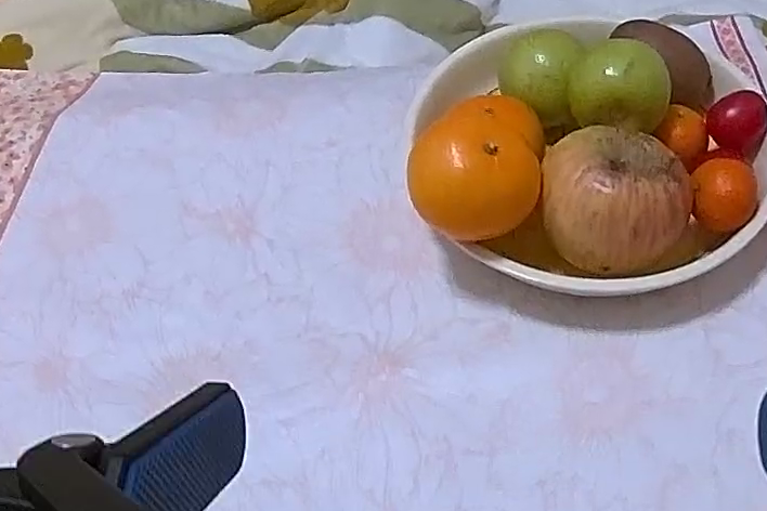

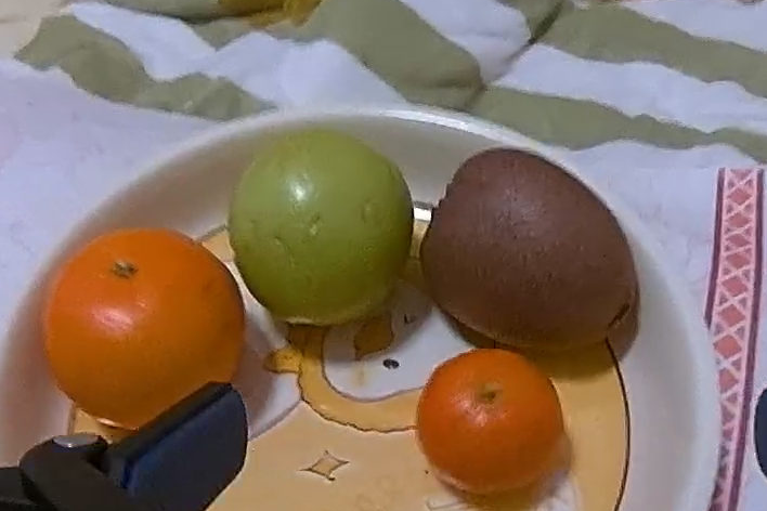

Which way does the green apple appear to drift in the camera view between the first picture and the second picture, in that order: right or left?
left
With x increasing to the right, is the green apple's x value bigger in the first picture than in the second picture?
yes
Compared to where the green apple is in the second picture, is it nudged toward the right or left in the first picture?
right
